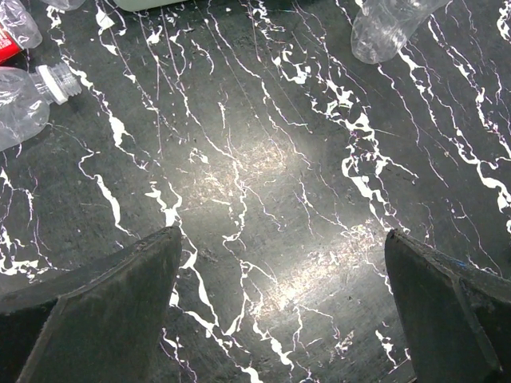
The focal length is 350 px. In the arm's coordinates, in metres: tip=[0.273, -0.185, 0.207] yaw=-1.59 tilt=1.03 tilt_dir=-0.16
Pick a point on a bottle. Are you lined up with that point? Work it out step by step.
Bottle: pixel (5, 96)
Going straight down, the gripper lands at: (238, 239)
Offset right in the picture ~ -0.185 m
Offset up in the picture ~ 0.107 m
Picture right, in the arm's axes = (cos(yaw), sin(yaw)) = (cos(-1.59), sin(-1.59)) = (-0.019, -1.000)
Picture up, in the arm's axes = (-sin(yaw), cos(yaw)) = (1.000, -0.019)
Move = offset right * picture right + offset up * picture up = -0.185 * (-0.019, -1.000) + 0.107 * (1.000, -0.019) = (0.111, 0.183) m
Goal = tip + move = (0.273, -0.185) + (0.111, 0.183) = (0.384, -0.002) m
Length of the move = sqrt(0.111**2 + 0.183**2) = 0.214 m
Lined up (within 0.02 m)? 0.214 >= 0.02, so no
